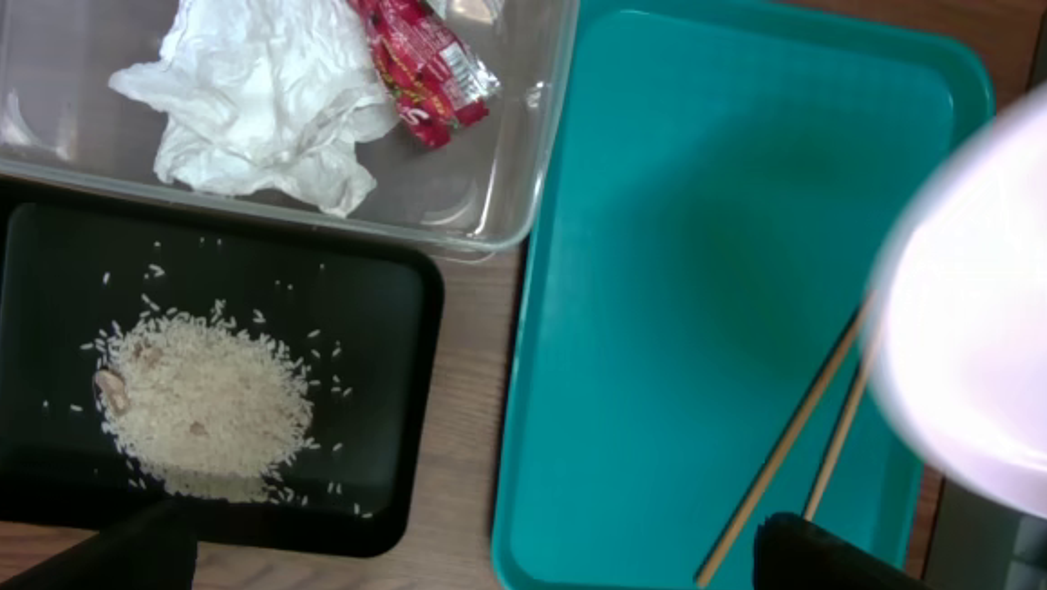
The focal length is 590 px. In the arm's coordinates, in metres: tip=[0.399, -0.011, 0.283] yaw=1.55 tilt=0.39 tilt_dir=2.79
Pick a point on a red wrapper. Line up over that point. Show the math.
Red wrapper: at (442, 82)
Going straight down, the gripper lands at: (416, 342)
Offset right in the image ≈ 0.014 m
Offset up in the image ≈ 0.154 m
Image right, in the arm's axes = (cos(yaw), sin(yaw)) = (cos(1.55), sin(1.55)) = (0.021, 1.000)
Image up, in the arm's axes = (-sin(yaw), cos(yaw)) = (-1.000, 0.021)
Move = offset right × image right + offset up × image up = 0.014 × (0.021, 1.000) + 0.154 × (-1.000, 0.021) = (-0.154, 0.017) m
New position = tip + move = (0.399, -0.011) + (-0.154, 0.017) = (0.245, 0.006) m
Distance to move = √((-0.154)² + 0.017²) = 0.155 m
Lined up already (within 0.02 m)? 0.155 ≥ 0.02, so no
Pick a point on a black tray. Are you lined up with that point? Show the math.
Black tray: at (18, 462)
Going straight down, the gripper lands at: (416, 342)
Offset right in the image ≈ -0.244 m
Offset up in the image ≈ -0.075 m
Image right, in the arm's axes = (cos(yaw), sin(yaw)) = (cos(1.55), sin(1.55)) = (0.021, 1.000)
Image up, in the arm's axes = (-sin(yaw), cos(yaw)) = (-1.000, 0.021)
Move = offset right × image right + offset up × image up = -0.244 × (0.021, 1.000) + (-0.075) × (-1.000, 0.021) = (0.070, -0.246) m
New position = tip + move = (0.399, -0.011) + (0.070, -0.246) = (0.469, -0.257) m
Distance to move = √(0.070² + (-0.246)²) = 0.256 m
Lined up (within 0.02 m)? 0.256 ≥ 0.02, so no
